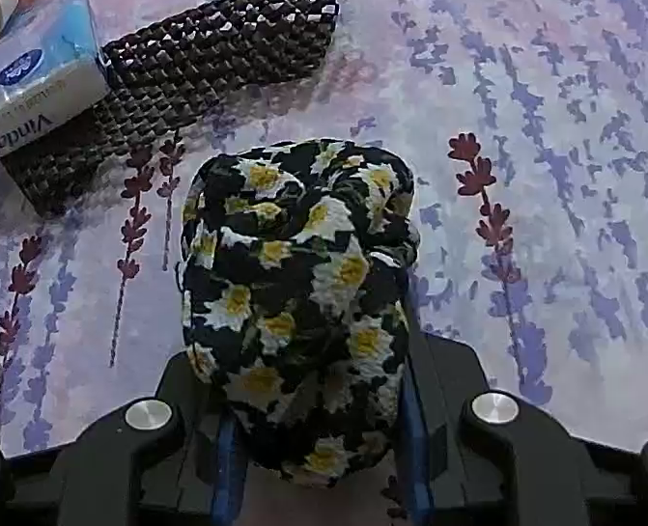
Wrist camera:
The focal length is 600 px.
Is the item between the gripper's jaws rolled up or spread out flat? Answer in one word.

Rolled

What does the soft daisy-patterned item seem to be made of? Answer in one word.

Fabric

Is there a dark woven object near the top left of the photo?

Yes, a dark woven object lies near the top left.

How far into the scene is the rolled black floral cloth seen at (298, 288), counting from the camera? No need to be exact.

Its depth is about 3 inches.

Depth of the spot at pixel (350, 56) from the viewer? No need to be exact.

It's about 7 inches away.

